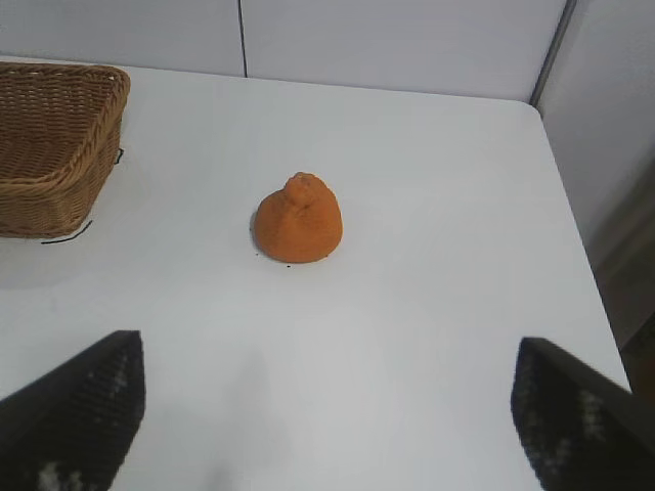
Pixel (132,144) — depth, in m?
0.594 m
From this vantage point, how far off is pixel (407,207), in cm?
53.7 cm
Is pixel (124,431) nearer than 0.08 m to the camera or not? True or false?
false
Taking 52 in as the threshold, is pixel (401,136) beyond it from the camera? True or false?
false
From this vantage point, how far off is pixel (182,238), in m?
0.493 m
